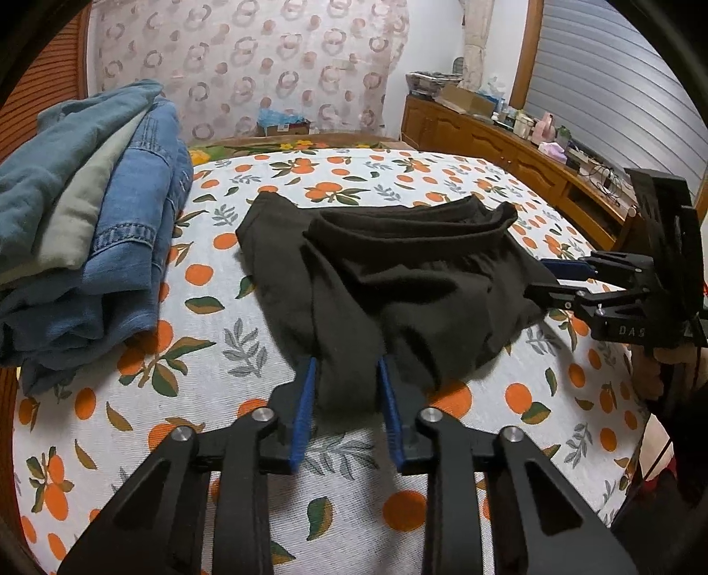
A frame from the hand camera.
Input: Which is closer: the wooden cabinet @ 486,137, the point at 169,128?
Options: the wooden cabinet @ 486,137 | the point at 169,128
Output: the point at 169,128
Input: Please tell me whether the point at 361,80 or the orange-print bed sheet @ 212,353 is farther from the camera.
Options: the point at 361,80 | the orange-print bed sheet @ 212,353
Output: the point at 361,80
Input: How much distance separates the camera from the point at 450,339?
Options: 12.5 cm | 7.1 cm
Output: 12.5 cm
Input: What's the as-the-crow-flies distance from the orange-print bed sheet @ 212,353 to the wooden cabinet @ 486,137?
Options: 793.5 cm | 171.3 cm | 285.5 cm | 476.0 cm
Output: 171.3 cm
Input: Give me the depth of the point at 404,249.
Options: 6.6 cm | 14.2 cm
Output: 14.2 cm
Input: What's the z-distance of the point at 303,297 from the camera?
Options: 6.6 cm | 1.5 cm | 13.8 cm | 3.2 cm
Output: 13.8 cm
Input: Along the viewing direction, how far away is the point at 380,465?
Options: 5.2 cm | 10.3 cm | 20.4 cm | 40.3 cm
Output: 10.3 cm
